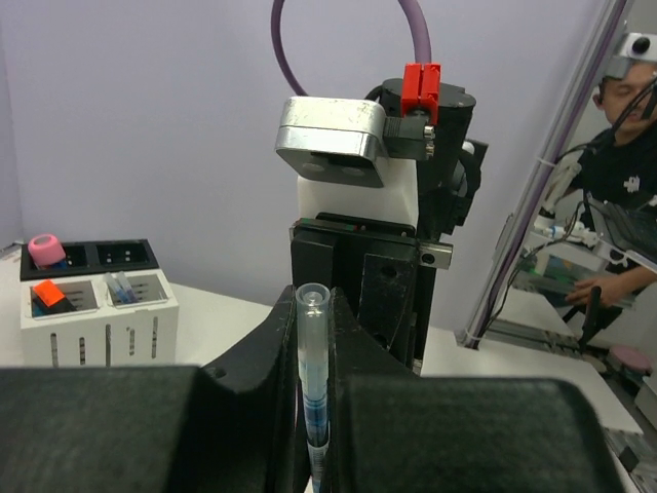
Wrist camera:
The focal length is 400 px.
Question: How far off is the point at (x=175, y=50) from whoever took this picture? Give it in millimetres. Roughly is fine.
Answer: The point at (x=175, y=50) sits about 728 mm away.

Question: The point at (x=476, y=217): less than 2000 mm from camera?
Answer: yes

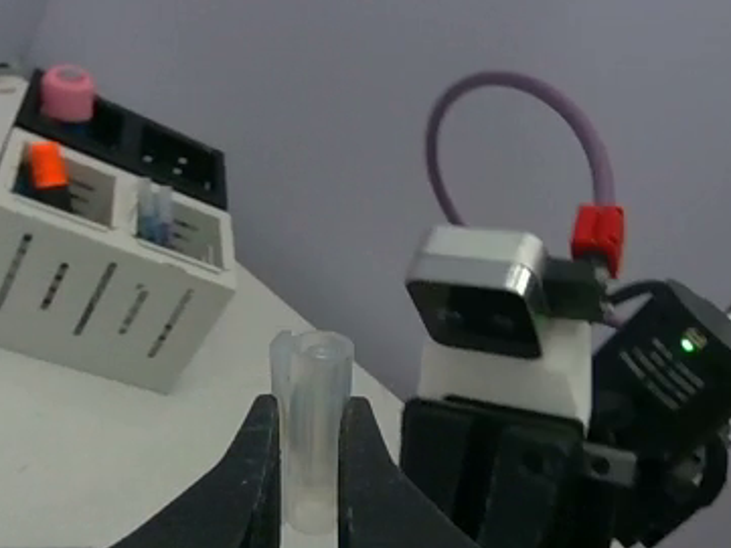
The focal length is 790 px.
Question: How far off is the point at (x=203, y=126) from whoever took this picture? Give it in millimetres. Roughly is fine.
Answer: The point at (x=203, y=126) sits about 933 mm away.

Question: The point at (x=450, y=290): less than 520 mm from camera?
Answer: yes

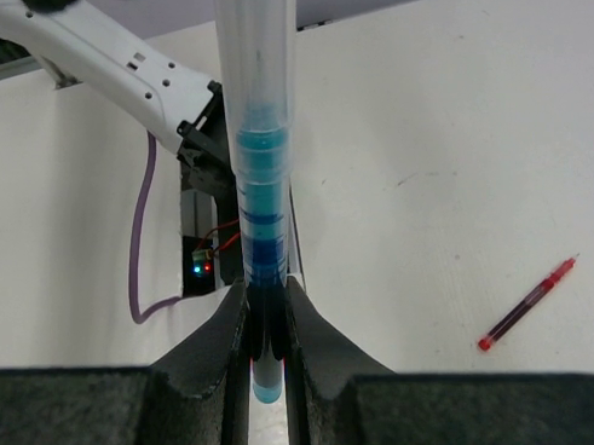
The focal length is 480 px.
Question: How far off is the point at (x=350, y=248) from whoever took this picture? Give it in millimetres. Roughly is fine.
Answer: The point at (x=350, y=248) sits about 479 mm away.

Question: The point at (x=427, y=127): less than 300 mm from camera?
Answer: no

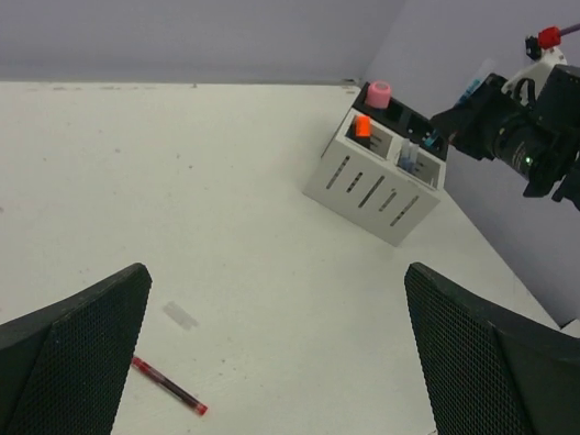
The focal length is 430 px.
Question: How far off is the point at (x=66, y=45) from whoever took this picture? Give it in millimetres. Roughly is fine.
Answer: The point at (x=66, y=45) sits about 683 mm away.

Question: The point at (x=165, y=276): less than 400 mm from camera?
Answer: no

